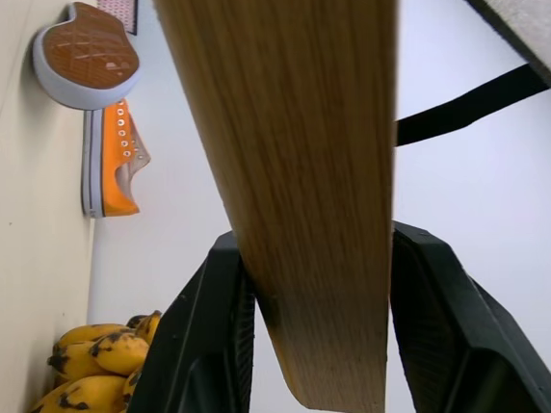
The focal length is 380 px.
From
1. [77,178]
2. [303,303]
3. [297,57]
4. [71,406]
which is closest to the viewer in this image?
[297,57]

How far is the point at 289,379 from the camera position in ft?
0.340

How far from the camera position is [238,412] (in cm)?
6.3

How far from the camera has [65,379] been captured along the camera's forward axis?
0.350m

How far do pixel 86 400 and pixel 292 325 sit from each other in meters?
0.305

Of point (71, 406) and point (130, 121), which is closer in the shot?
point (71, 406)

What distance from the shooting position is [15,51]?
11.76 inches

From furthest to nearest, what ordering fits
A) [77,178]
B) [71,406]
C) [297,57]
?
[77,178] > [71,406] > [297,57]

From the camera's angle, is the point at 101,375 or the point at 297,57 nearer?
the point at 297,57

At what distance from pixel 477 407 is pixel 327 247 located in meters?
0.034

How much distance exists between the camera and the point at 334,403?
10.9 cm

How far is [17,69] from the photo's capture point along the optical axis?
11.85 inches

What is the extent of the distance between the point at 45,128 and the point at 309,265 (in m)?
0.380

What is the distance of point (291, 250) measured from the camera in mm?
66

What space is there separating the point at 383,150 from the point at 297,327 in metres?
0.045

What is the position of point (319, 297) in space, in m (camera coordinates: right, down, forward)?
(0.008, 0.018, 0.073)

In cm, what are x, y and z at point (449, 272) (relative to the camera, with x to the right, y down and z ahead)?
(3.1, 1.2, 6.8)

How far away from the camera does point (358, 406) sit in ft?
0.362

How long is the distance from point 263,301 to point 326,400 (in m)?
0.049

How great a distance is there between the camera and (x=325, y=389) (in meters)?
0.103

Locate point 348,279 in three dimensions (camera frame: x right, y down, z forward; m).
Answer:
(0.013, 0.013, 0.068)

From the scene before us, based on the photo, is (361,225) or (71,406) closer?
(361,225)

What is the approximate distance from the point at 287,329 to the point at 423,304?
0.098 feet
